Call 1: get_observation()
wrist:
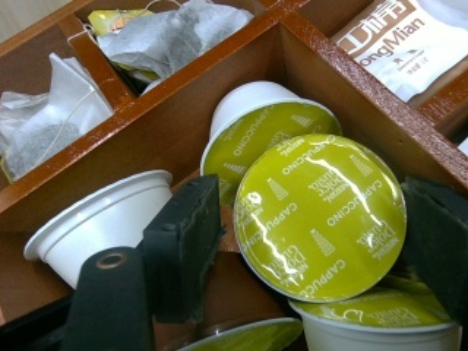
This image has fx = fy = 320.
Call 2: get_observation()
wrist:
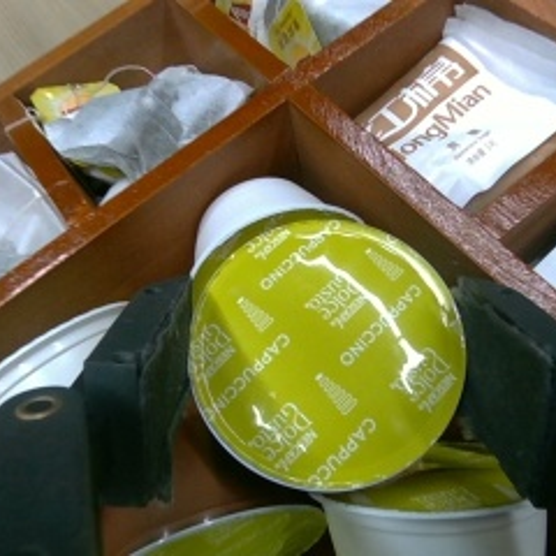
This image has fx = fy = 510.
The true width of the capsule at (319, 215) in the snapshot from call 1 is 45 mm.
